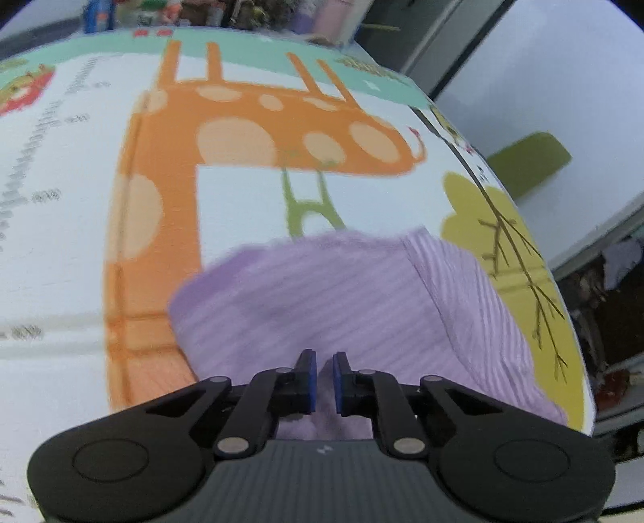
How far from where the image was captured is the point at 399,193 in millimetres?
312

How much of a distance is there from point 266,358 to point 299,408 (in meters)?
0.045

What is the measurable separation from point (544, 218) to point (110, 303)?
168.7 centimetres

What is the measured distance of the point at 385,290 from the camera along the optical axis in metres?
0.185

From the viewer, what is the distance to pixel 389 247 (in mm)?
199

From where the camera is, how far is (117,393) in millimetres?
130

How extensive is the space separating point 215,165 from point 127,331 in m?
0.153

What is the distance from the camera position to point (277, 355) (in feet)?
0.439

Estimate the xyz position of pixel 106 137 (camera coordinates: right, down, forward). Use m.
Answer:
(-0.198, -0.130, 0.196)

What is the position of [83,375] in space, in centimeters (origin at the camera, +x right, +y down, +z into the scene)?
(-13.8, 5.5, 12.4)

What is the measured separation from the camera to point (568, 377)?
313 millimetres

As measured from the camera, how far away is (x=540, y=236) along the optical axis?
1250 mm

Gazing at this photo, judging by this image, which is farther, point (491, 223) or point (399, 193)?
point (491, 223)

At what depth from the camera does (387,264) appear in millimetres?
193

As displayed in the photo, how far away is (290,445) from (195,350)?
8.5 cm

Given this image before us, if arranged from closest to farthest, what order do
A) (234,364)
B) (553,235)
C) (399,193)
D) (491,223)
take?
(234,364)
(399,193)
(491,223)
(553,235)

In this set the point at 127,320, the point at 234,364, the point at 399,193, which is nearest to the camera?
the point at 234,364

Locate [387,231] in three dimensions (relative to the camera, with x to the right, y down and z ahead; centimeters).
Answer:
(5.9, -4.6, 27.3)

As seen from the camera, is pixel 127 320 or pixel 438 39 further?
pixel 438 39

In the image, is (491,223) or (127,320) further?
(491,223)

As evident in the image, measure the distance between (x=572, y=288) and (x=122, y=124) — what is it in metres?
2.684

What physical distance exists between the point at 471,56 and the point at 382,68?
1.227 meters

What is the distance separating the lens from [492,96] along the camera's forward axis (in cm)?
130.5
